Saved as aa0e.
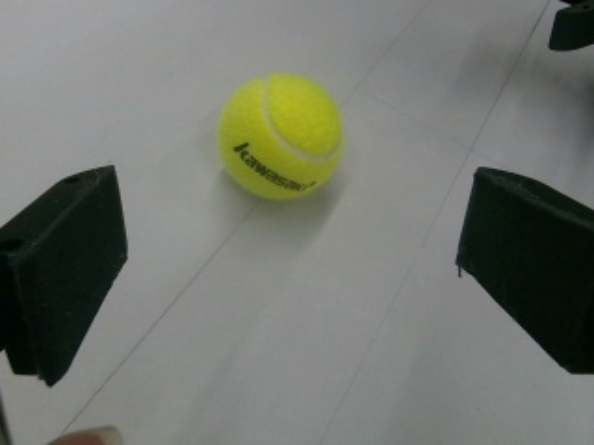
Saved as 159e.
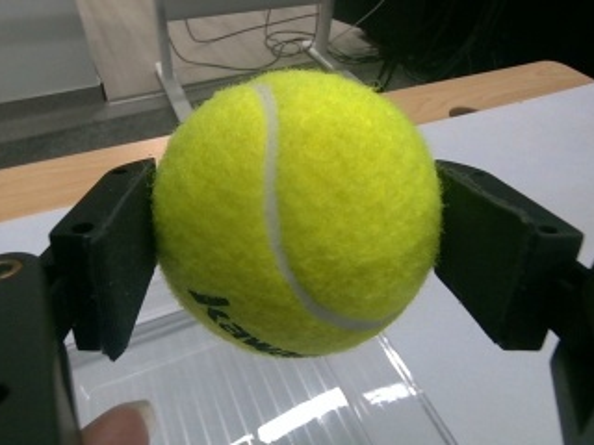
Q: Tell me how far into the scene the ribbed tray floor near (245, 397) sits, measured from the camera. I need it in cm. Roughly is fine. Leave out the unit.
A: 22
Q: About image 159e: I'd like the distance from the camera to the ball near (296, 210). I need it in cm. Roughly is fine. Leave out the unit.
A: 8
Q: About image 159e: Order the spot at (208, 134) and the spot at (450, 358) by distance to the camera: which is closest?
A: spot at (208, 134)
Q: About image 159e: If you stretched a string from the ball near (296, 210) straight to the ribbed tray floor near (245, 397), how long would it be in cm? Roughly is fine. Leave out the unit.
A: 18
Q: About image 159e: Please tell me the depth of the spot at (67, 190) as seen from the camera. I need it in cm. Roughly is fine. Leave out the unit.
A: 36
